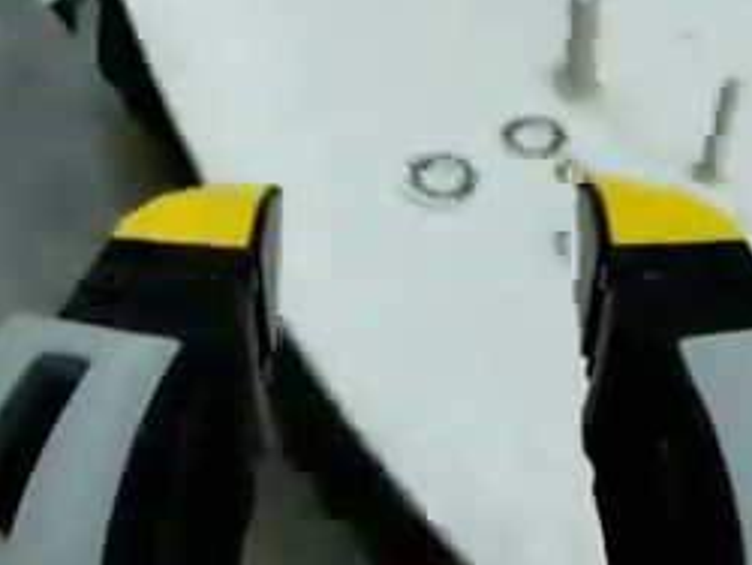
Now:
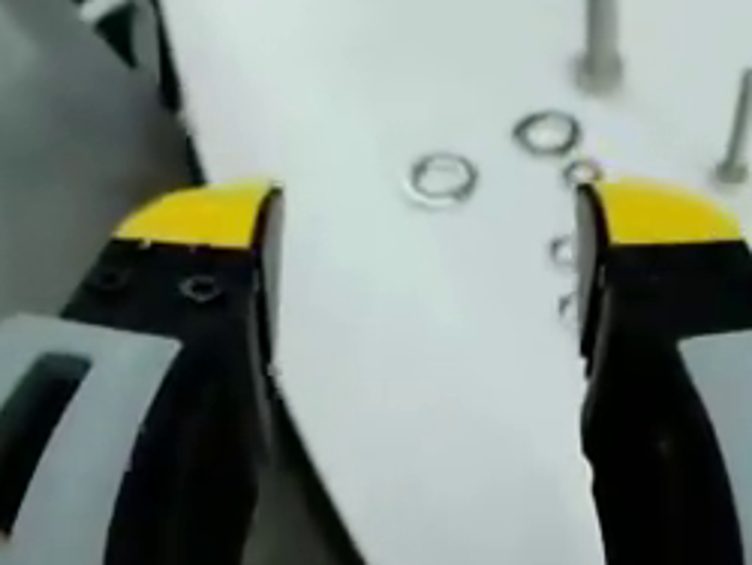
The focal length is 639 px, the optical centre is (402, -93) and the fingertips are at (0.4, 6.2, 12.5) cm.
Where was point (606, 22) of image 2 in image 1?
[587, 35]
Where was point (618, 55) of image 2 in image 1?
[595, 66]
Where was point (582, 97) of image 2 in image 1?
[562, 104]
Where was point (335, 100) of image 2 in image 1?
[311, 100]
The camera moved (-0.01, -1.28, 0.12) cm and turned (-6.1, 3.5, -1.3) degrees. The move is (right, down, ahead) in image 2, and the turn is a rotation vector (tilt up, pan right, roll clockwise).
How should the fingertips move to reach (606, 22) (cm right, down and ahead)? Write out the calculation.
Match in image 1: (587, 35)
Lens distortion: too large to triangulate
Depth ~ 32.0 cm
Right of the camera ~ 10.7 cm
Down from the camera ~ 6.1 cm
From the fingertips = (right, down, depth) - fingertips = (10.7, 6.1, 32.0) - (0.4, 6.2, 12.5) = (10.3, -0.1, 19.5) cm
Between the fingers? no
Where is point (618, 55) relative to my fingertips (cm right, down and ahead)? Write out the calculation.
Match in image 1: (595, 66)
Lens distortion: too large to triangulate
Depth ~ 33.1 cm
Right of the camera ~ 11.9 cm
Down from the camera ~ 8.2 cm
From the fingertips = (right, down, depth) - fingertips = (11.9, 8.2, 33.1) - (0.4, 6.2, 12.5) = (11.5, 2.0, 20.6) cm
Between the fingers? no
